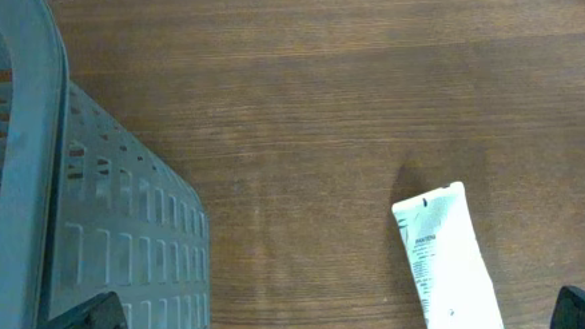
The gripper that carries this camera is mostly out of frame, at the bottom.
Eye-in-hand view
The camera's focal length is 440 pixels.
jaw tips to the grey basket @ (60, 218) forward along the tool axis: 5 cm.
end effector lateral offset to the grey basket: Left by 10 cm.
